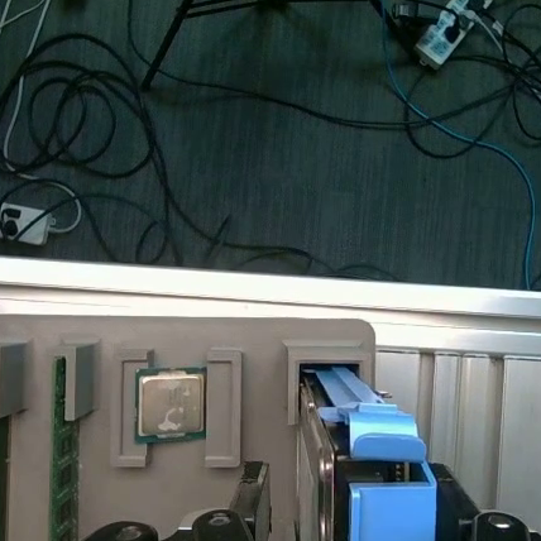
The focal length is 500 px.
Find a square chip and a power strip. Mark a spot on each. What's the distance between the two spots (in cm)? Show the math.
Square chip: at (170, 396), depth: about 25.5 cm
Power strip: at (443, 36), depth: about 112.9 cm
Offset across the image: about 73.1 cm
Depth offset = 112.9 - 25.5 = 87.4 cm
Straight-line distance = sqrt(offset across the image^2 + depth offset^2) = sqrt(73.1^2 + 87.4^2) = 113.9 cm
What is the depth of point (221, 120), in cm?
112.3
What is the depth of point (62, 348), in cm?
24.0
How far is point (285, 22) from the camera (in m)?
1.14
